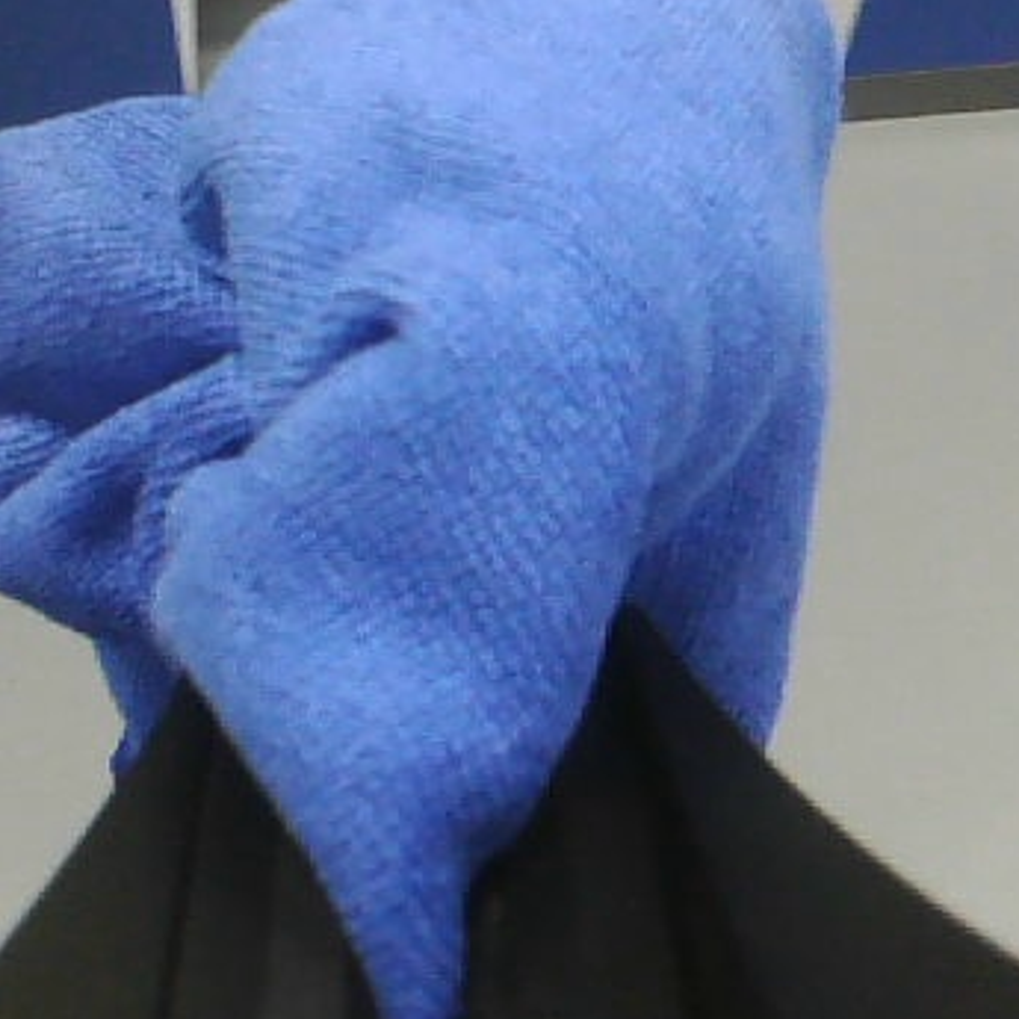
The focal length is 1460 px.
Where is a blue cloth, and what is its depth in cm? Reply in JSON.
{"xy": [379, 358], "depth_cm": 9.2}
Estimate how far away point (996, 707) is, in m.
1.195
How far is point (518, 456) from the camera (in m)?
0.093
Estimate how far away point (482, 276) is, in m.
0.095
